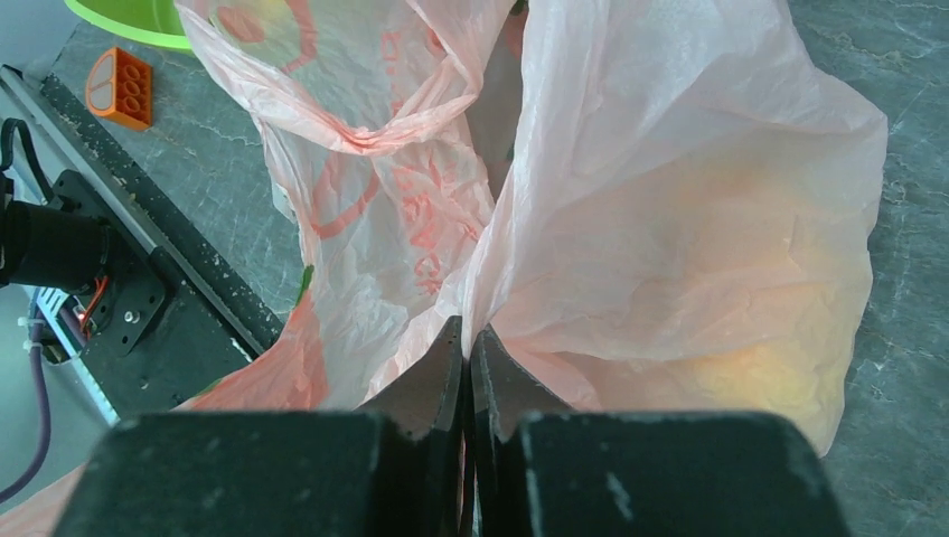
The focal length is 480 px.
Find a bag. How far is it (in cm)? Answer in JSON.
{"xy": [660, 267], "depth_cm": 21.8}
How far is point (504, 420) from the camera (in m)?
0.071
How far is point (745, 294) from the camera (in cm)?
21.3
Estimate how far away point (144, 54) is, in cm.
44.6
